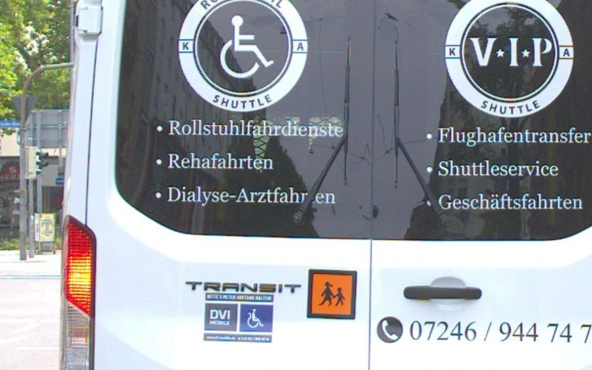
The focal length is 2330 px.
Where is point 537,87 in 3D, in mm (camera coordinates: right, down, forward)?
(738, -296, 7102)

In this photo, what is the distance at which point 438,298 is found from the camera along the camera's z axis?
280 inches

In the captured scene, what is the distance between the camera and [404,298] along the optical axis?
7101mm

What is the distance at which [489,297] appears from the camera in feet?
23.2

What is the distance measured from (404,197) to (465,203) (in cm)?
20

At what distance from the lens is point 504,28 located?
713 centimetres

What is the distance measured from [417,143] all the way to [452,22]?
0.41 m

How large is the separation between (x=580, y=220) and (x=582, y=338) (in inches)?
14.2

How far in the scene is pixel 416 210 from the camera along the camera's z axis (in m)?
7.11

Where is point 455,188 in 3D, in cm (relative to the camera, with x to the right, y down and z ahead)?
(48, 1, 703)

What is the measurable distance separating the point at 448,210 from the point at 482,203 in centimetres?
12

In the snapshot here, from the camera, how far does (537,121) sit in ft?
23.4

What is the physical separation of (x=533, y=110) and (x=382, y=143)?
47 centimetres

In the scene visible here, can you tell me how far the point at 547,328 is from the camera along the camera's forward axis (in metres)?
7.05

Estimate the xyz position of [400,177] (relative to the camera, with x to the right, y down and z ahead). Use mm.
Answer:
(322, -25, 7175)

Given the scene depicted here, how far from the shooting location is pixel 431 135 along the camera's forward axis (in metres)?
7.12

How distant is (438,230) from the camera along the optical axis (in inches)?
279

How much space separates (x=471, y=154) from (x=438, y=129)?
0.13 meters
